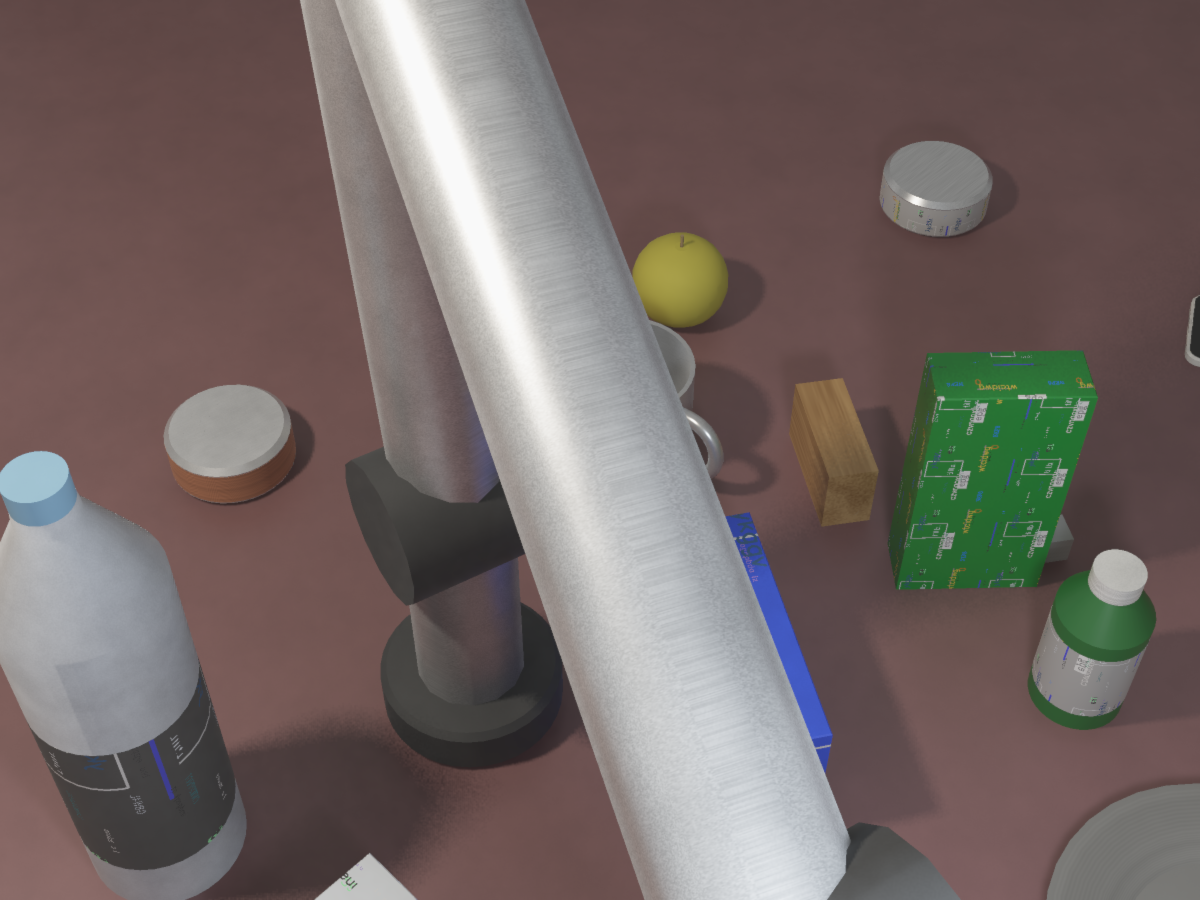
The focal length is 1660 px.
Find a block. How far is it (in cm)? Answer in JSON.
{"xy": [833, 452], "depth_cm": 108.4}
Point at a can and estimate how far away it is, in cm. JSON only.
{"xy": [230, 443], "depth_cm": 110.8}
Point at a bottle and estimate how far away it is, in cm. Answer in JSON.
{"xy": [113, 688], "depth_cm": 77.4}
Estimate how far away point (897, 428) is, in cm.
116.7
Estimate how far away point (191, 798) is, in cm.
86.8
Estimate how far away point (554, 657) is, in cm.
99.3
